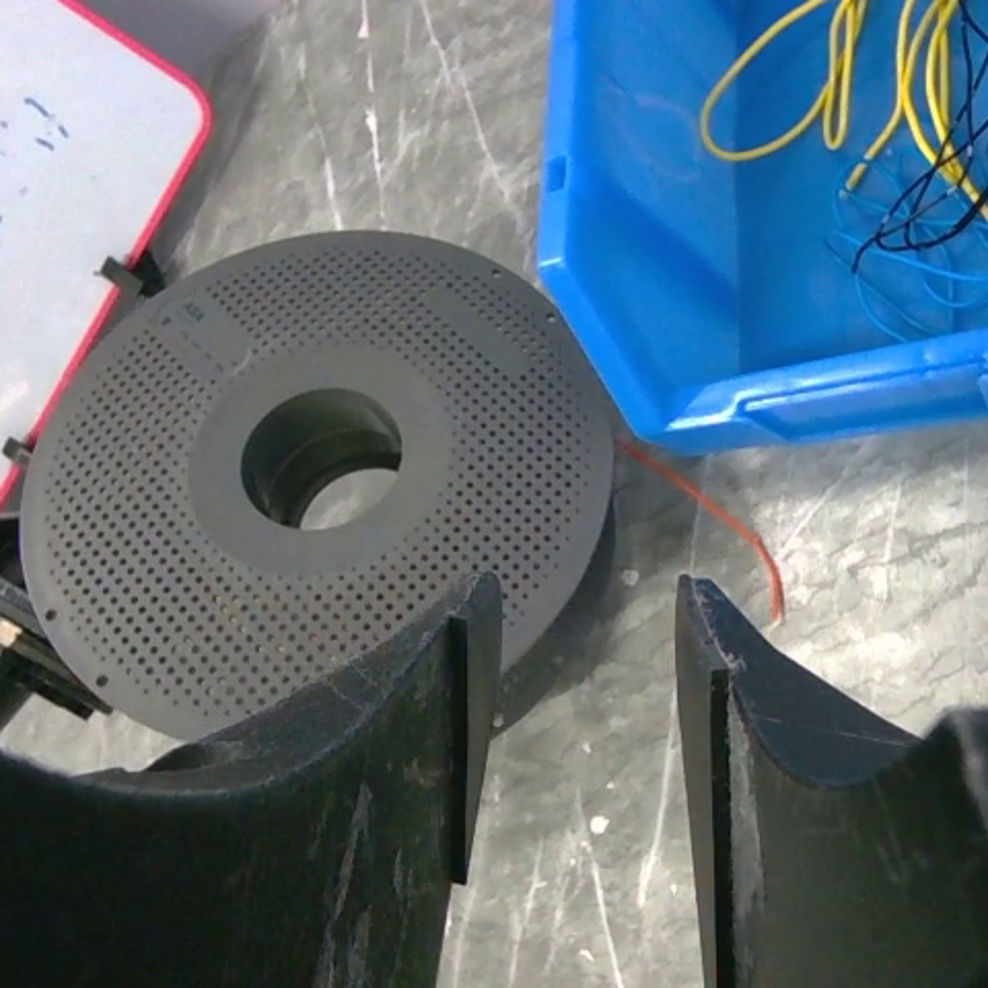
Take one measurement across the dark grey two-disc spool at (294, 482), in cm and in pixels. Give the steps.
Real size ≈ 19.5 cm
Edges: (23, 502), (612, 460)
Size in pixels = √((612 - 23)² + (502 - 460)²) = 590 px
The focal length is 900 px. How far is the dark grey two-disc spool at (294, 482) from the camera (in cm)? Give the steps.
Depth = focal length · real size / size in pixels = 900 · 19.5 / 590 = 29.7 cm
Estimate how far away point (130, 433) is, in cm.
30.1
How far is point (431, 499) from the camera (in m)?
0.30
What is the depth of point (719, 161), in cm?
35.5
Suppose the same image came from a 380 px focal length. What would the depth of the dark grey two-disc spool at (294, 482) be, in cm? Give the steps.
Depth = focal length · real size / size in pixels = 380 · 19.5 / 590 = 12.6 cm
